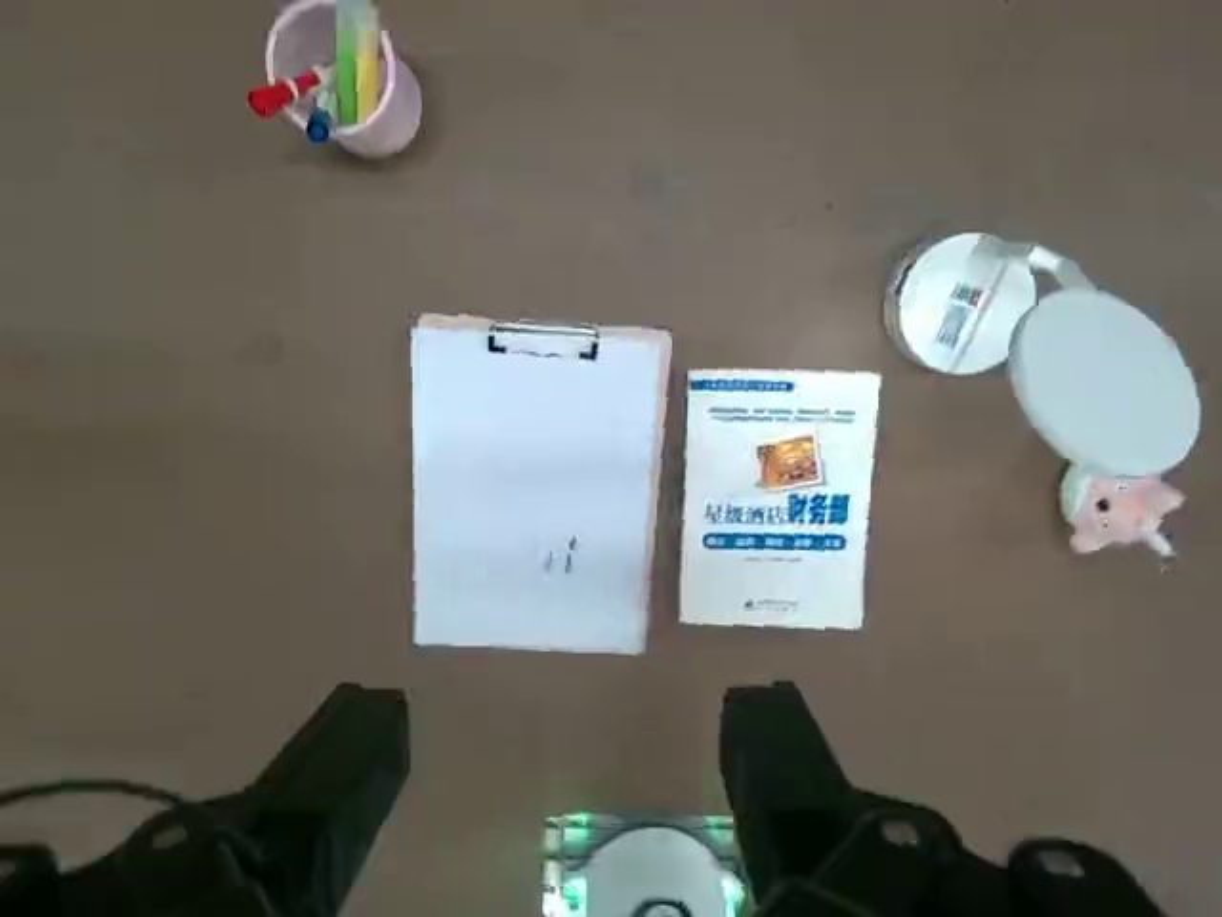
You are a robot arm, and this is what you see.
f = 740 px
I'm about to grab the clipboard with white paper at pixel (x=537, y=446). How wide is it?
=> 8.7 in
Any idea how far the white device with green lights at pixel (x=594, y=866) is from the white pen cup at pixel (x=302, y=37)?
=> 30.6 in
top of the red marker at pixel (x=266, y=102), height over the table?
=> 5.2 in
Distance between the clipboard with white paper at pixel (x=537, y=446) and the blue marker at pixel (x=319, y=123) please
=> 11.9 in
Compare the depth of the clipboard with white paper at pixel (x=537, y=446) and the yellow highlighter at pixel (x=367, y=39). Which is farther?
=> the clipboard with white paper
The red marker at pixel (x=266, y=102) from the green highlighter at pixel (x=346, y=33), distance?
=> 3.0 in
